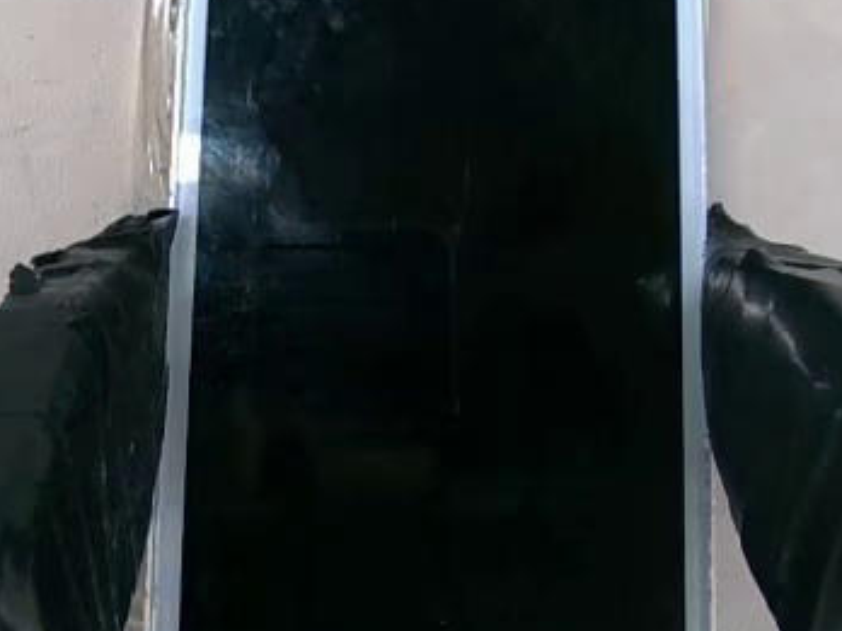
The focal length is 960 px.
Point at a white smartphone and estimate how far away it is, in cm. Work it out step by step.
Pixel: (431, 545)
Endpoints: (175, 263), (700, 263)
Apparent span = 700 - 175 = 525 px
Real span ≈ 5.4 cm
Depth = focal length × real span / apparent span = 960 × 5.4 / 525 = 9.9 cm
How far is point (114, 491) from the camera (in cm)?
7.4
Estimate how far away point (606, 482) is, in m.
0.095
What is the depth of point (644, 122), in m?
0.100
